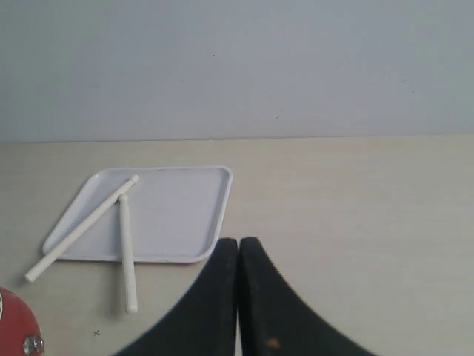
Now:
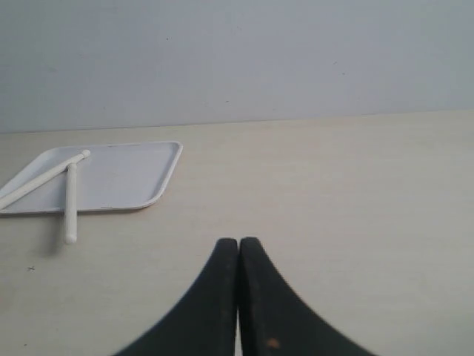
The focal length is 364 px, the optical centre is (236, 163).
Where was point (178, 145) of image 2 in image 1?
[227, 173]
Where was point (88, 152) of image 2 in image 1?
[137, 177]
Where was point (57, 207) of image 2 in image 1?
[114, 255]
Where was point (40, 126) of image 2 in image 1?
[87, 138]
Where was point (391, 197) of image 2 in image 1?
[467, 266]
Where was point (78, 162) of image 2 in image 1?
[128, 189]
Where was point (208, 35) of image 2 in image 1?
[258, 53]
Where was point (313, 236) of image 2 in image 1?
[381, 318]
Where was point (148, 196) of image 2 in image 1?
[202, 245]
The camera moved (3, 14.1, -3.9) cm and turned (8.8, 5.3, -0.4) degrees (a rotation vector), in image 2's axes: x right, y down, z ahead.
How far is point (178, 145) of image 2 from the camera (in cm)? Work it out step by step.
Same point in image 1: (227, 173)
Lens distortion: small
Without the rotation = (227, 173) rotated by (-8.8, -5.3, 0.4) degrees = (192, 230)
Disparity in y = 230 − 145 = 85 px
Pixels from centre = 230 − 163 = 67 px
Depth = (focal length × move down − pixels from centre × move ahead) / disparity = (364 × 14.1 − 67 × (-3.9)) / 85 = (5132.4 − (-261.3)) / 85 = 5393.7 / 85 = 63.5 cm
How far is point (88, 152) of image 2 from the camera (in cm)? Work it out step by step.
Same point in image 1: (137, 177)
Lens distortion: small
Without the rotation = (137, 177) rotated by (-8.8, -5.3, 0.4) degrees = (97, 234)
Disparity in y = 234 − 152 = 82 px
Pixels from centre = 234 − 163 = 71 px
Depth = (focal length × move down − pixels from centre × move ahead) / disparity = (364 × 14.1 − 71 × (-3.9)) / 82 = (5132.4 − (-276.9)) / 82 = 5409.3 / 82 = 66.0 cm
